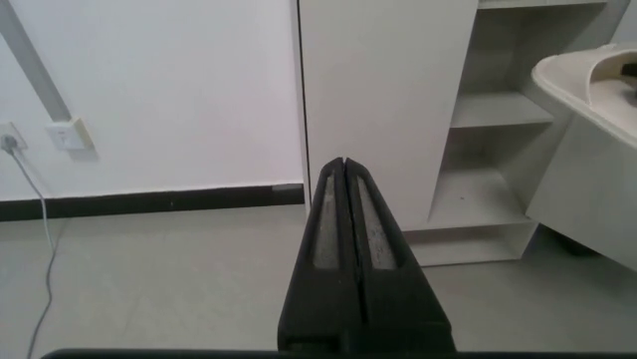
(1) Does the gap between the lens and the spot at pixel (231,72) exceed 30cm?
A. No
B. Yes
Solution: B
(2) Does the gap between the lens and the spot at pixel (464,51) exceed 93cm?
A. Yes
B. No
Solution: B
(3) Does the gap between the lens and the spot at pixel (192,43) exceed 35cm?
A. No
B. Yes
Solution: B
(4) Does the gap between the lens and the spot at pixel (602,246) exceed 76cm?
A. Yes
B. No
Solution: B
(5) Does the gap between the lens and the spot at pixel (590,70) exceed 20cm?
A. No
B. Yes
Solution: B
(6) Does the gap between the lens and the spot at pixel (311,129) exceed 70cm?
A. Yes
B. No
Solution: B
